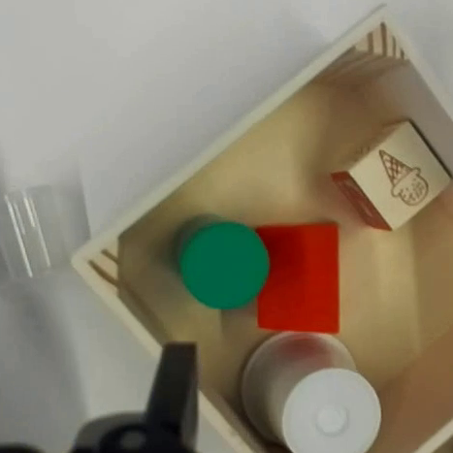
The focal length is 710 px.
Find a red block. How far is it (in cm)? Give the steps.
Position in the image: (297, 302)
Edges: (298, 225), (298, 331)
Apparent size = 331 - 225 = 106 px
True size ~ 4.0 cm
Distance = focal length * true size / apparent size = 710 * 4.0 / 106 = 26.8 cm
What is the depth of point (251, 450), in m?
0.246
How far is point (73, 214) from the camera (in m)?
0.287
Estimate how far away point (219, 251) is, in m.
0.233
